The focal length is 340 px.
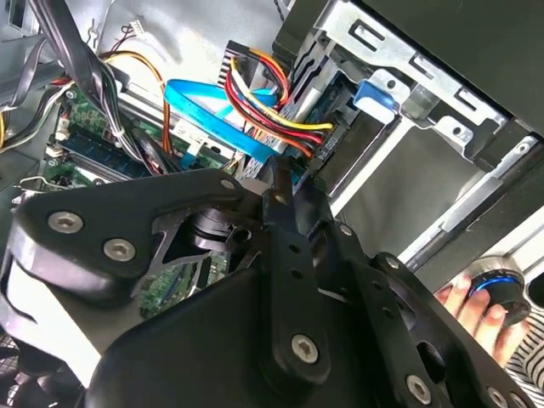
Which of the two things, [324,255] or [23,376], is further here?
[23,376]

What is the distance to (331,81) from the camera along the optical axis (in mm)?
144

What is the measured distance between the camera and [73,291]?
0.064 meters

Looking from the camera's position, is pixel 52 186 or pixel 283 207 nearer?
pixel 283 207

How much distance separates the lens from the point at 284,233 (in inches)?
3.75

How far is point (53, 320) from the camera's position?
0.213 ft

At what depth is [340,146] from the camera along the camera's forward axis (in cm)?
15.0

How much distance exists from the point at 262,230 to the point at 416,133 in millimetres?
180

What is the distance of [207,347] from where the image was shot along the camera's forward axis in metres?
0.061

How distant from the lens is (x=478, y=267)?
38.1cm

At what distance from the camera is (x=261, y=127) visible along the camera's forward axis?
0.147 metres

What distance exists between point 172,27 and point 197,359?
269mm

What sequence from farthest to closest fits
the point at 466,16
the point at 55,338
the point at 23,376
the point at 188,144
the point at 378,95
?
the point at 23,376
the point at 188,144
the point at 378,95
the point at 466,16
the point at 55,338

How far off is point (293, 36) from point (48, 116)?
27.0cm

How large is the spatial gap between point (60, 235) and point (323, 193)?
10.3 cm

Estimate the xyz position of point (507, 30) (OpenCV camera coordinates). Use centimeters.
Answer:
(7.5, -5.5, 10.5)

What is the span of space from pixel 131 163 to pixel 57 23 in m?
0.154

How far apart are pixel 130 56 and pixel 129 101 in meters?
0.046

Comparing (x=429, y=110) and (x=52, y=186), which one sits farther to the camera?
(x=52, y=186)

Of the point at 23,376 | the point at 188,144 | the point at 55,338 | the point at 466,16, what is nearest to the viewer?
the point at 55,338

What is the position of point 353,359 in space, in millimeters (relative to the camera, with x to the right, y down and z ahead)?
(18, 35, 74)

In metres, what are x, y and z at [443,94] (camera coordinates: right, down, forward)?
(0.063, -0.039, 0.121)

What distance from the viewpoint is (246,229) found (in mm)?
108
